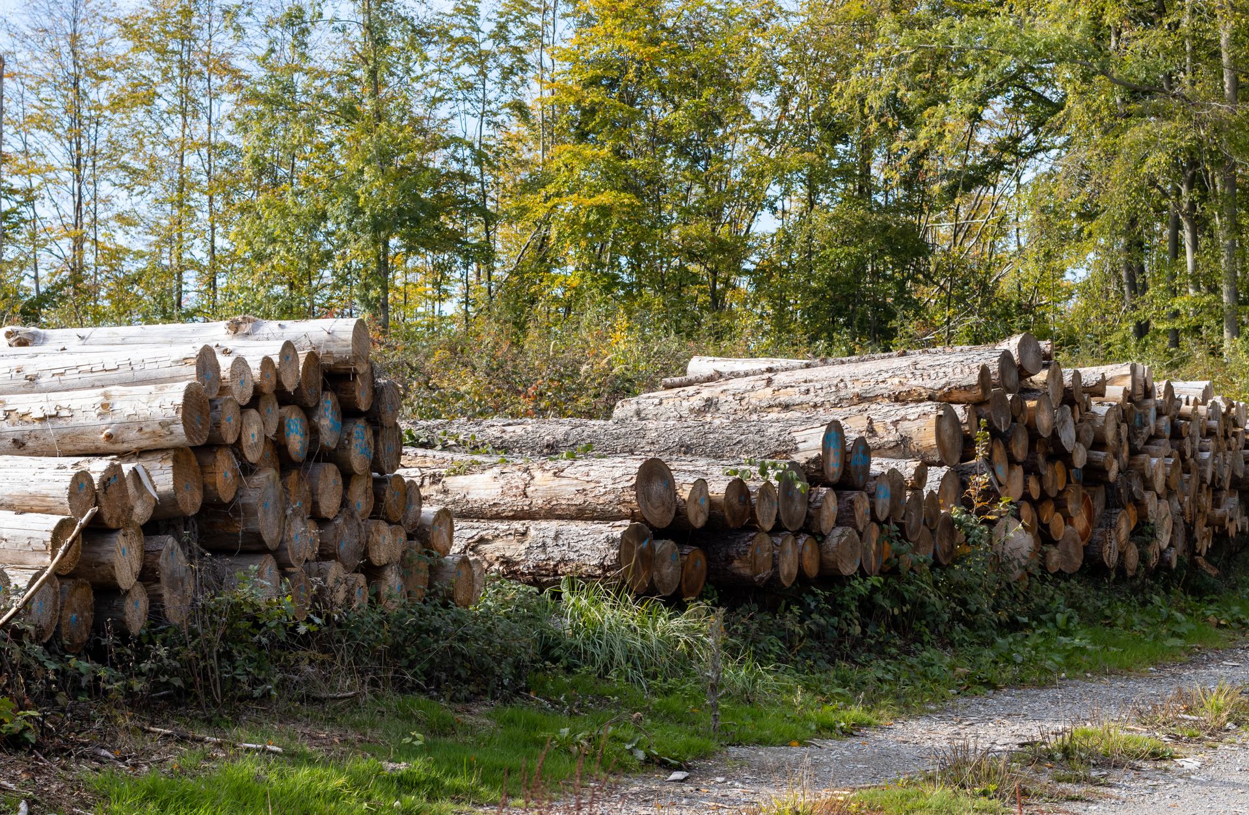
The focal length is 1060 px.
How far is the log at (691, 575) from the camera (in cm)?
757.4
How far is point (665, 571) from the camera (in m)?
7.344
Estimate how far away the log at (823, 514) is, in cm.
801.6
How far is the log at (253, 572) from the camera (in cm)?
554.3
